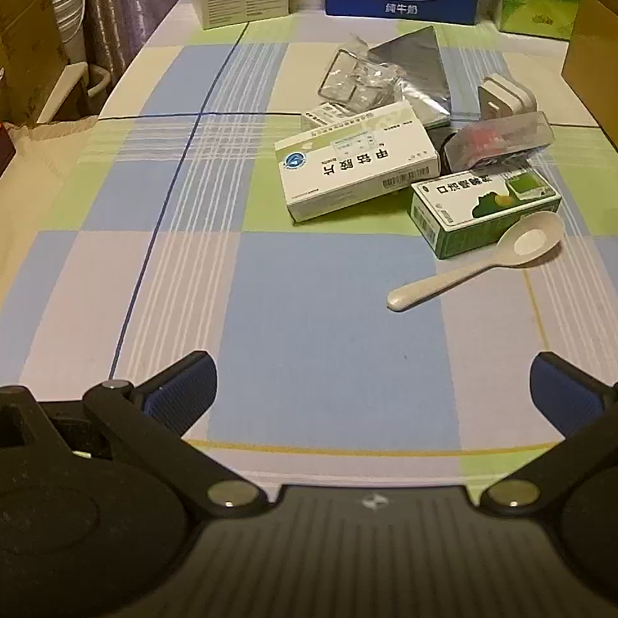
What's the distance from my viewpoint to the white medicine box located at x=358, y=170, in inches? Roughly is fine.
Maybe 14 inches.

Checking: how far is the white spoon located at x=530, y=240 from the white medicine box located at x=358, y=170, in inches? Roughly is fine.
My estimate is 6 inches.

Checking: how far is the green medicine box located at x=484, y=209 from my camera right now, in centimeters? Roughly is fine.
Depth: 35 centimeters.

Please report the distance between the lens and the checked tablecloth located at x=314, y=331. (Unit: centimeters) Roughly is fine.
I'd estimate 31 centimeters.

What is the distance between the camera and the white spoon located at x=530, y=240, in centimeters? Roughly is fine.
37 centimeters.

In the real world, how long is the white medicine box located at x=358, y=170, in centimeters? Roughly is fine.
close to 12 centimeters

